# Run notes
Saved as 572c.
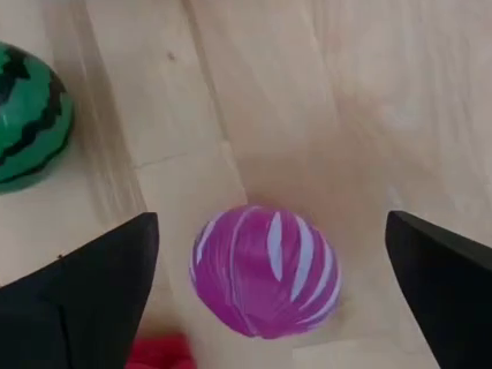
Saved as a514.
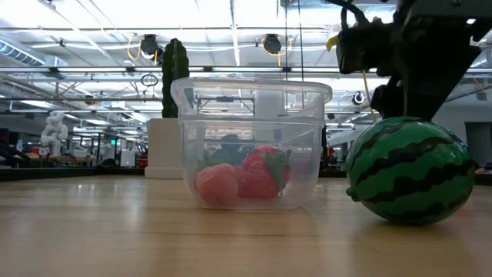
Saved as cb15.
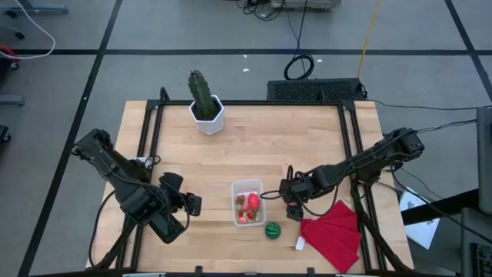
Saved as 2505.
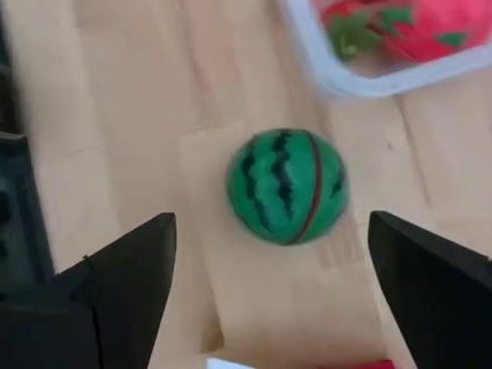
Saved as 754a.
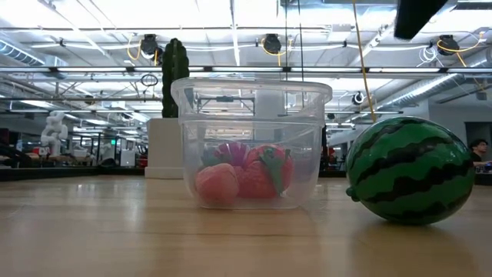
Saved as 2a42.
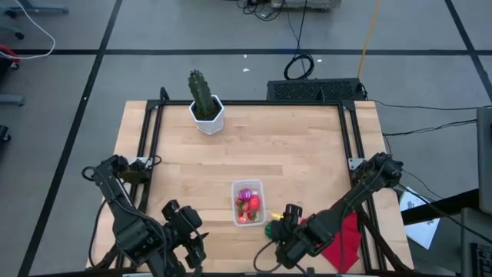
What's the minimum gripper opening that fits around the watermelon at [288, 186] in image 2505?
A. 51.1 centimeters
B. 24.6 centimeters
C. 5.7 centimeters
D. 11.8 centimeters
C. 5.7 centimeters
